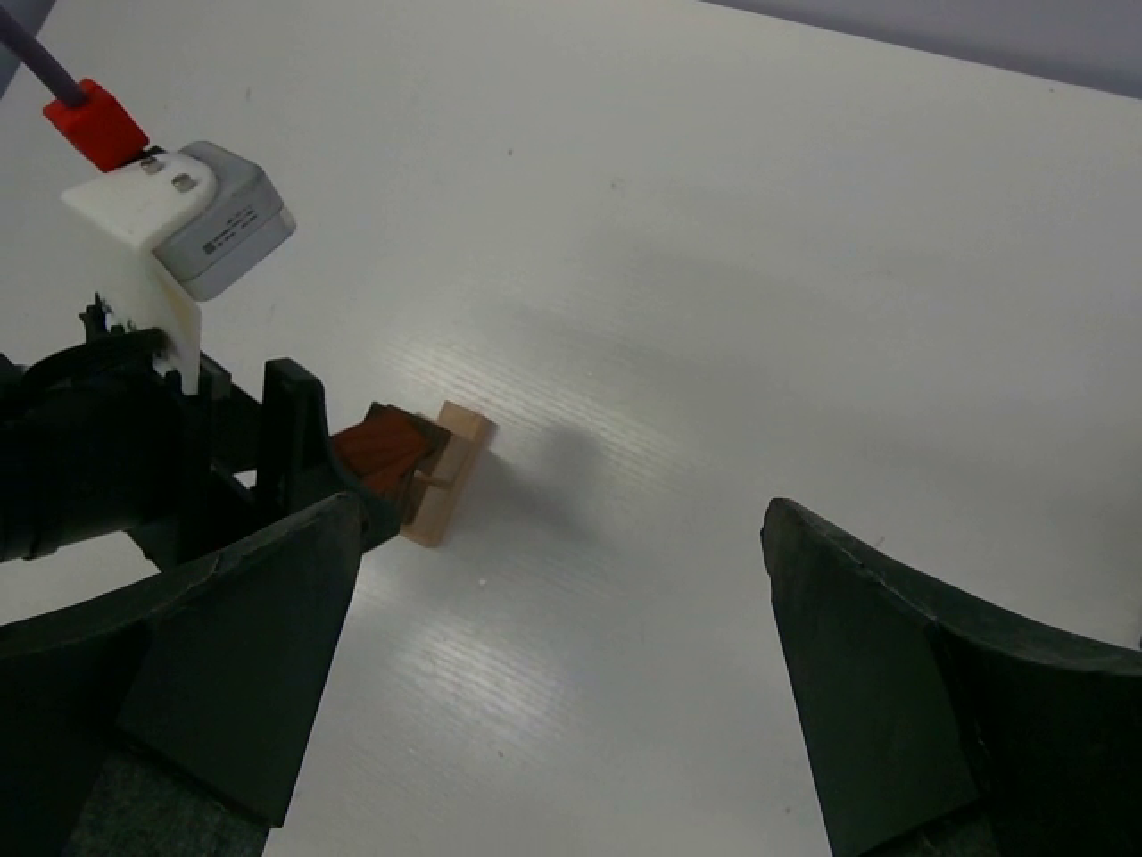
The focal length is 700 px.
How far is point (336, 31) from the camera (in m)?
0.55
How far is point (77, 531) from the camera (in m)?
0.22
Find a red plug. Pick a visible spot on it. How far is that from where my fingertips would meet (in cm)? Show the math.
Where the fingertips would meet: pixel (560, 512), depth: about 14.9 cm
Red plug: pixel (100, 129), depth: about 21.3 cm
Ahead = object depth - fingertip depth = 21.3 - 14.9 = 6.4 cm
Right of the fingertips: about -14.3 cm
Down from the fingertips: about -10.9 cm
Distance = sqrt(ahead^2 + right^2 + down^2) = sqrt(6.4^2 + (-14.3)^2 + (-10.9)^2) = 19.1 cm
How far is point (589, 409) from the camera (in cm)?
44.0
